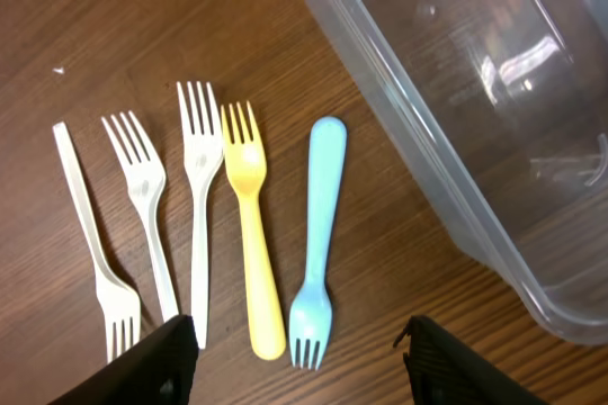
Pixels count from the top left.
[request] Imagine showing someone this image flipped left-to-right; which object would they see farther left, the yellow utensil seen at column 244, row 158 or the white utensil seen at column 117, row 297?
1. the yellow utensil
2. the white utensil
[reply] 1
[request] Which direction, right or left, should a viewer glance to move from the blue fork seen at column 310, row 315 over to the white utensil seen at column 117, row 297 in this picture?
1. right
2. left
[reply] 2
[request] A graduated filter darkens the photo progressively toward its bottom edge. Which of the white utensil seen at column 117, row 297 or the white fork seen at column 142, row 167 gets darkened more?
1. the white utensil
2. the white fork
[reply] 1
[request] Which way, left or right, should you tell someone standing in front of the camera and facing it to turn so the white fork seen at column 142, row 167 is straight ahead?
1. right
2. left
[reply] 1
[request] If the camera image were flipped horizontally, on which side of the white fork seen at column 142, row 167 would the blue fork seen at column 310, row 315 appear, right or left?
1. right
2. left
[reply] 2
